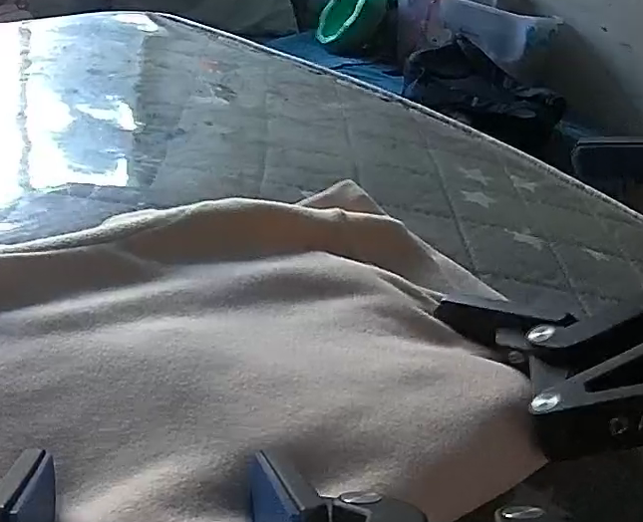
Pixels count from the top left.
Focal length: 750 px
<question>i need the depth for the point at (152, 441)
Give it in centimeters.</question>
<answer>That's 16.8 centimeters.</answer>
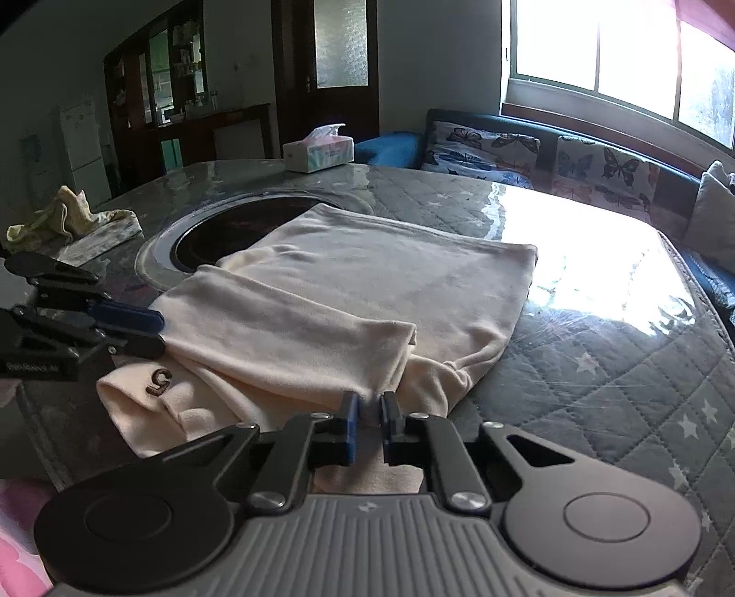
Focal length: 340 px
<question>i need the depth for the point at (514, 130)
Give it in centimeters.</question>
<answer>That's 151.3 centimeters.</answer>
